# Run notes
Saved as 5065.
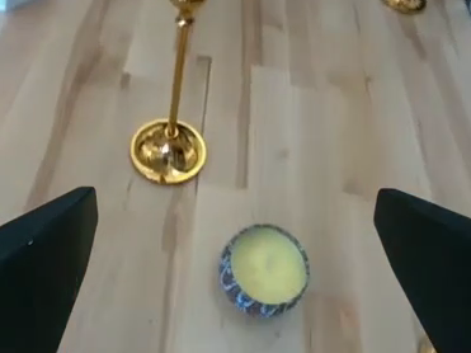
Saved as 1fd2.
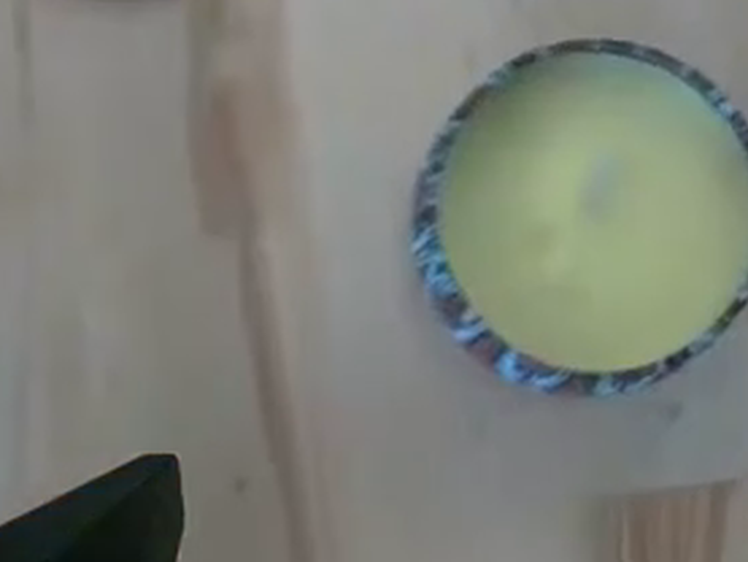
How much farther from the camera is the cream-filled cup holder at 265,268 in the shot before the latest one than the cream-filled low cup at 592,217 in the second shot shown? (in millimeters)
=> 134 millimeters
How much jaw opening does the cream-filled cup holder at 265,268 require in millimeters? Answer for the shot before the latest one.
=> 60 millimeters
